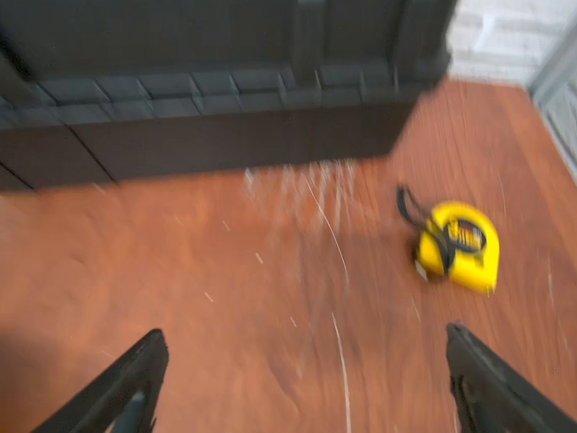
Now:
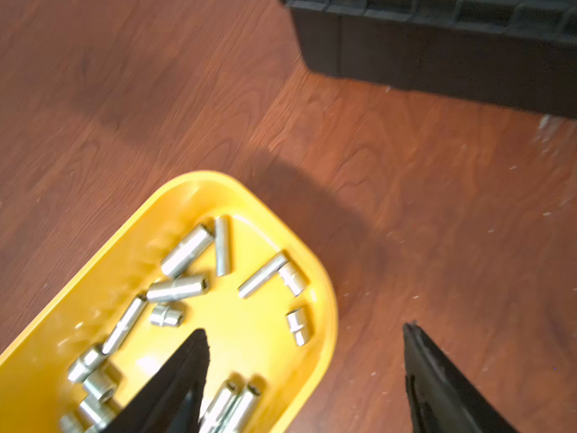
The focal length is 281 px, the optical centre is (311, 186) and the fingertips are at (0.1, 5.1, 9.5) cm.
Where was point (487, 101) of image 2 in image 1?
[193, 171]
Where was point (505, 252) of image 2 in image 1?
[224, 315]
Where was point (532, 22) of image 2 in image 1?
[122, 101]
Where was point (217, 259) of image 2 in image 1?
out of view
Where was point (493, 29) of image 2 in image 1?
[96, 113]
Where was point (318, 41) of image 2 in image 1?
out of view
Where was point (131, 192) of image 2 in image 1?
out of view
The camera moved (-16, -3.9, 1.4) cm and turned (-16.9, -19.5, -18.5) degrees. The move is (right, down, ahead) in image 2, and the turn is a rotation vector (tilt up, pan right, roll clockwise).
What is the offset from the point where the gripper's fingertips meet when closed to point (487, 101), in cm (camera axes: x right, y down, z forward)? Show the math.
In image 1: (193, 171)
Lens distortion: small
Corrected for the turn = (193, 171) rotated by (16.9, 19.5, 18.5) degrees = (313, 67)
Parallax in x = 313 - 487 = -174 px
Pixels from centre = 313 - 311 = 2 px
Depth = (focal length * move right - pixels from centre * move ahead) / parallax = (281 * (-16) - 2 * 1.4) / (-174) = (-4496 - 2.8) / (-174) = -4498.8 / (-174) = 25.9 cm
Right of the camera ≈ 16.3 cm
Down from the camera ≈ -7.3 cm
From the fingertips = (right, down, depth) - fingertips = (16.3, -7.3, 25.9) - (0.1, 5.1, 9.5) = (16.2, -12.4, 16.4) cm
Between the fingers? no
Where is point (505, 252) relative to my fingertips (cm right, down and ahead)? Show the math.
In image 1: (224, 315)
Lens distortion: small
Corrected for the turn = (224, 315) rotated by (16.9, 19.5, 18.5) degrees = (305, 206)
Parallax in x = 305 - 505 = -200 px
Pixels from centre = 305 - 311 = -6 px
Depth = (focal length * move right - pixels from centre * move ahead) / parallax = (281 * (-16) - (-6) * 1.4) / (-200) = (-4496 - (-8.4)) / (-200) = -4487.6 / (-200) = 22.4 cm
Right of the camera ≈ 15.5 cm
Down from the camera ≈ 4.9 cm
From the fingertips = (right, down, depth) - fingertips = (15.5, 4.9, 22.4) - (0.1, 5.1, 9.5) = (15.4, -0.2, 12.9) cm
Between the fingers? no
